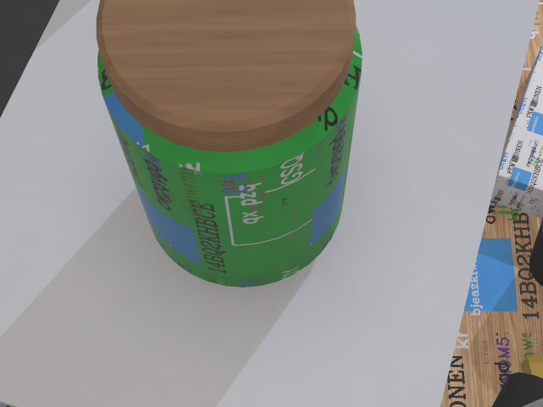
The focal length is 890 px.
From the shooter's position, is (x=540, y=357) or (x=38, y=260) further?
(x=540, y=357)

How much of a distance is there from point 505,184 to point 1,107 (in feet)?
4.511

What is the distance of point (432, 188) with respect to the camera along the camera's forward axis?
0.356m

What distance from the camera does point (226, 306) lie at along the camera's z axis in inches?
13.28

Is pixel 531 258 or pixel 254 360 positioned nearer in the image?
pixel 254 360

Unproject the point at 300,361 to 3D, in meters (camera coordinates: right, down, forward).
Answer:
(0.011, 0.058, 0.328)

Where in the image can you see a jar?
(234,125)

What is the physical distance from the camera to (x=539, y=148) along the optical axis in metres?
0.967

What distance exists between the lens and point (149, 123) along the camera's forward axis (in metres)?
0.239

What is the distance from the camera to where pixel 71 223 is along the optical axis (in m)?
0.352

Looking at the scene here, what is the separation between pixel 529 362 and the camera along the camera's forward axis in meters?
0.906

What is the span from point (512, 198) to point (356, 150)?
26.24 inches

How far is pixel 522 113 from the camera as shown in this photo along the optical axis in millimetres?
985

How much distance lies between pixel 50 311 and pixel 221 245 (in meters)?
0.083

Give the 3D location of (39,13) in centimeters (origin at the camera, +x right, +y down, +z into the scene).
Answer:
(-55.2, -45.1, 211.9)

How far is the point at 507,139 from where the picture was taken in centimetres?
100.4

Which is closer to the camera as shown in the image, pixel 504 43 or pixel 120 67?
pixel 120 67

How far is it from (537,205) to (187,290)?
2.352ft
